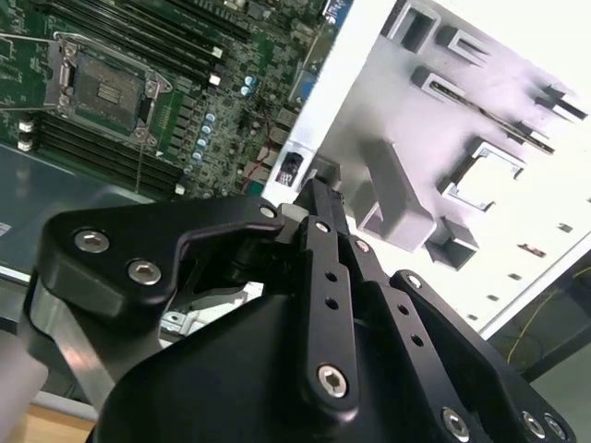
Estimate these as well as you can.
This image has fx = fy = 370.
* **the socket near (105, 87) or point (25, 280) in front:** point (25, 280)
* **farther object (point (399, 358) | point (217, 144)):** point (217, 144)
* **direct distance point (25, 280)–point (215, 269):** 22cm
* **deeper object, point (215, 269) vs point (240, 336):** point (215, 269)
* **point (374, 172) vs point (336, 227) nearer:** point (336, 227)
